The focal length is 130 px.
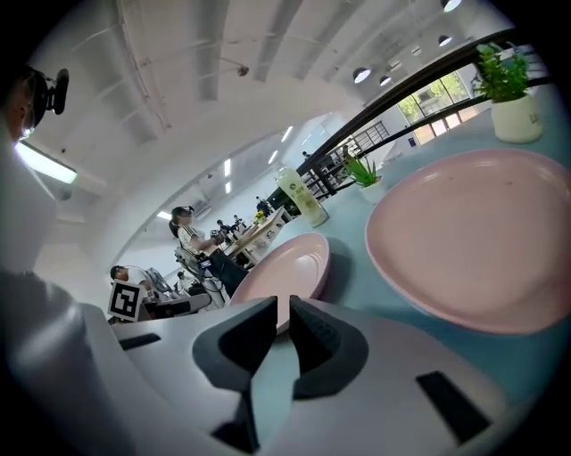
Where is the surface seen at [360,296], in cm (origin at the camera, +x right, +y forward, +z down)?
(8.6, 13.1, 7.6)

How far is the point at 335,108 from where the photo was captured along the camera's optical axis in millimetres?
3630

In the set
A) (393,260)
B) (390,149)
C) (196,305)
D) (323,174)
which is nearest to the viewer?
(393,260)

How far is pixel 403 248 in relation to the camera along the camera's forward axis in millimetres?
124

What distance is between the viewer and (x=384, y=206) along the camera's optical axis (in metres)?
0.166

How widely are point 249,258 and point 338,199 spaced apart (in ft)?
7.748

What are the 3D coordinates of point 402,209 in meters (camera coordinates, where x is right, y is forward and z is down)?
(0.173, 0.158, -0.029)

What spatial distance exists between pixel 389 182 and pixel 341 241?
0.730 ft

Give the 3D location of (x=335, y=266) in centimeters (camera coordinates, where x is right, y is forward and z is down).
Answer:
(8.0, 20.1, 5.9)

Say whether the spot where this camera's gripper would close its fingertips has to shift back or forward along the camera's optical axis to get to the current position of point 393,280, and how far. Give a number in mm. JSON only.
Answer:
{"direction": "back", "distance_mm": 28}

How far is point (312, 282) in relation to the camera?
205 millimetres

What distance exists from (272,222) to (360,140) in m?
5.366

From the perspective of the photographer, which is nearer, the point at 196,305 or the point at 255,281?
the point at 196,305

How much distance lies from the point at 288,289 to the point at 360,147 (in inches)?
232.12

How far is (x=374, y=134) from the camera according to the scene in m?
4.233

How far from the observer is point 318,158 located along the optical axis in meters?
1.155

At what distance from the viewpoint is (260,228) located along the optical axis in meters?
1.446

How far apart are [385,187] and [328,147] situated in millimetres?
958

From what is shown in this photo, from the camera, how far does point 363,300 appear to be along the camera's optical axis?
4.87 inches

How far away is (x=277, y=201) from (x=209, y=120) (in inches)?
87.26

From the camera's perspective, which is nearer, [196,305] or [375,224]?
[375,224]

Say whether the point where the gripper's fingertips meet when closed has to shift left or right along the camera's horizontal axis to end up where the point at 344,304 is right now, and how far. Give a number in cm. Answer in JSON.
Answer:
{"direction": "right", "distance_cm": 7.7}

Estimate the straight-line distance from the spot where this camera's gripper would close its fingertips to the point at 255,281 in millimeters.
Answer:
249

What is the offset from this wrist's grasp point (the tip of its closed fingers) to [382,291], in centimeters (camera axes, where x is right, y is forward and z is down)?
(11.0, 0.9, 1.3)

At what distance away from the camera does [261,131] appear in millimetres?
2532

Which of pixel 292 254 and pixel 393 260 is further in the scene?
pixel 292 254

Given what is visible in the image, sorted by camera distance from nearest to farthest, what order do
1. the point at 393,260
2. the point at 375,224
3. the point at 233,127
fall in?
the point at 393,260 → the point at 375,224 → the point at 233,127
